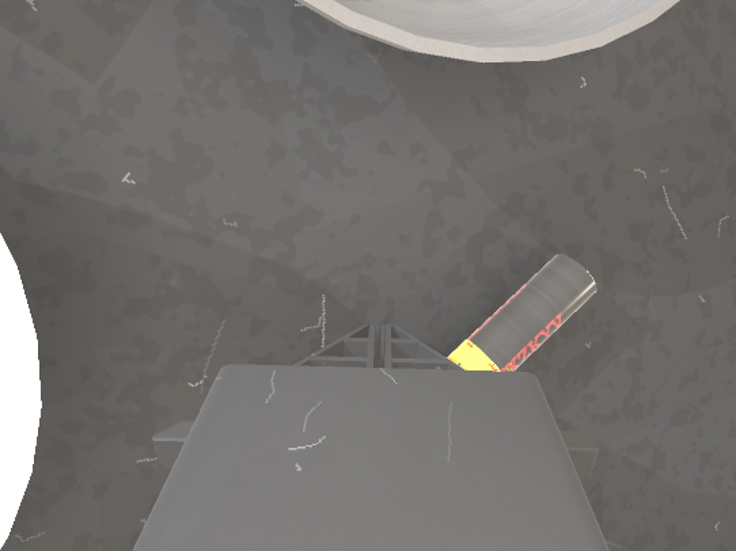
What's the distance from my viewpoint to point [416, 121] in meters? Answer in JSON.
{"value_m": 0.153}
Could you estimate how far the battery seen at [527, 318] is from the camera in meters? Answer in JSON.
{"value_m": 0.155}
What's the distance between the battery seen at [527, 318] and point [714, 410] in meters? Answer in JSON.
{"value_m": 0.119}
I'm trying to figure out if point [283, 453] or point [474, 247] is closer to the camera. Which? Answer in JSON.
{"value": "point [283, 453]"}
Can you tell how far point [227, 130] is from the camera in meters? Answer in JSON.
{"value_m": 0.140}
